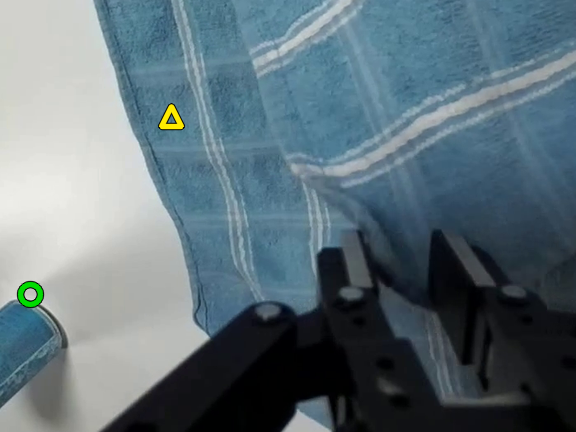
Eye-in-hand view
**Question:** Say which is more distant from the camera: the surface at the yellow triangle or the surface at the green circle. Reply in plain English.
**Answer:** The surface at the green circle.

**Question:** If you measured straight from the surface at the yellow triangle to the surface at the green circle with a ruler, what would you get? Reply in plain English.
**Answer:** It comes to 25.8 centimeters.

